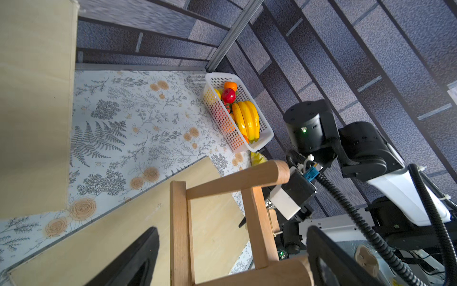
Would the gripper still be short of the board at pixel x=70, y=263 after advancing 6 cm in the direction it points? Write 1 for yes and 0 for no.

1

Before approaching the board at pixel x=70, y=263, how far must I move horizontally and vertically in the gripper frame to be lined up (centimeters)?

It's 28.2 cm to the left and 21.7 cm down.

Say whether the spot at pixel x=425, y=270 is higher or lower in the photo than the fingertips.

In the photo, the spot at pixel x=425, y=270 appears lower than the fingertips.

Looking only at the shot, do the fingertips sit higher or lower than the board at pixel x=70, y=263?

In the shot, the fingertips appear higher than the board at pixel x=70, y=263.

